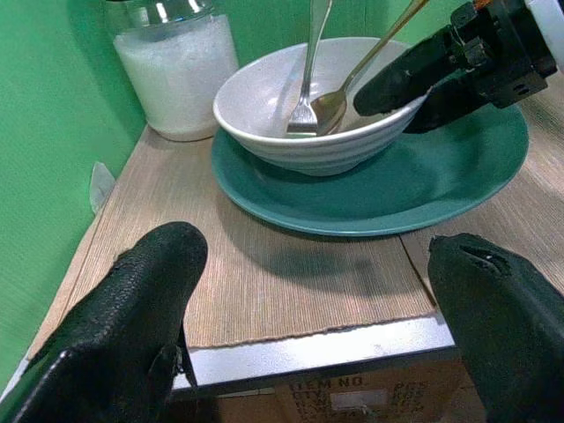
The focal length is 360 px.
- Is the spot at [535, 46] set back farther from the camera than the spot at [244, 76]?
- No.
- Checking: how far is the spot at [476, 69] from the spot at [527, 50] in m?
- My estimate is 0.024 metres.
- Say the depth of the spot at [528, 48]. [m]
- That's 0.182 metres.
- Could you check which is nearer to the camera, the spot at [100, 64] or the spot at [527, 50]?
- The spot at [527, 50] is in front.
